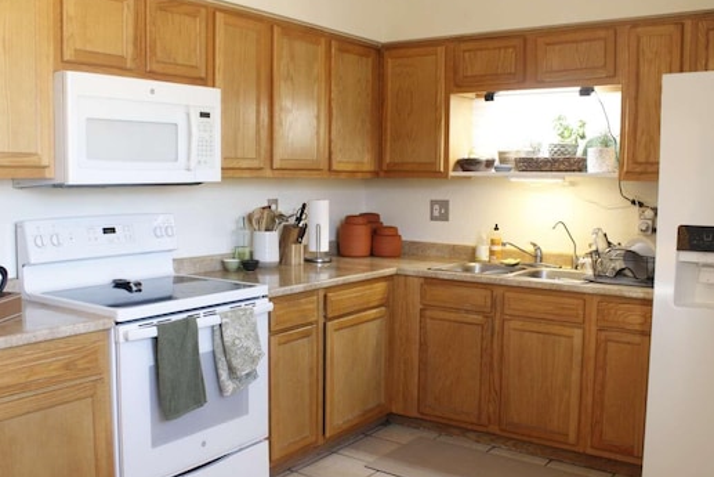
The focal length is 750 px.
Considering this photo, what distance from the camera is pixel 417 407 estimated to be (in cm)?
404

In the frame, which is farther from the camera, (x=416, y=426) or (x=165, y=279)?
(x=416, y=426)

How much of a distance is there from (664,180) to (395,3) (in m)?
2.01

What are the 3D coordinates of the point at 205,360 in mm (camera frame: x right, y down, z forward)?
(-585, 468, 2861)

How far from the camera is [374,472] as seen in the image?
3.51m

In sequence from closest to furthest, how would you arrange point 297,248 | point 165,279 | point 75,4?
point 75,4, point 165,279, point 297,248

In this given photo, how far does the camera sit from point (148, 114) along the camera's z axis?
300cm

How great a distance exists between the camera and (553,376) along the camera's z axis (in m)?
3.61

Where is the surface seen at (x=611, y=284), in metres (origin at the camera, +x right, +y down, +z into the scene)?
(1.18, 0.21, 3.49)

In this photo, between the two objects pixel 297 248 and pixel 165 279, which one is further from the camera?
pixel 297 248

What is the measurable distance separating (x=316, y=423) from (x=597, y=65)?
2216 millimetres

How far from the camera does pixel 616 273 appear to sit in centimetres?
353

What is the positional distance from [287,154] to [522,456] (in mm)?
1928

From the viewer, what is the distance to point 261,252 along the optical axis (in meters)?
3.85

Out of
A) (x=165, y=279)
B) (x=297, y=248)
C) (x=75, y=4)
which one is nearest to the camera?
(x=75, y=4)

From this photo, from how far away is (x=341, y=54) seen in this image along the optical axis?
4.17m

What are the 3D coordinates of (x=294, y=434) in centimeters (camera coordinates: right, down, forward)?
(-28, 90, 340)

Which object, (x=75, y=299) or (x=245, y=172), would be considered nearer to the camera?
(x=75, y=299)

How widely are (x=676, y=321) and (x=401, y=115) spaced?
1995 millimetres

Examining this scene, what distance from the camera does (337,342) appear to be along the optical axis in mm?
3653

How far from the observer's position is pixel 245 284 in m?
3.19

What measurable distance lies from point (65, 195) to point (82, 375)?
942 mm

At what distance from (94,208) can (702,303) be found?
2.56m
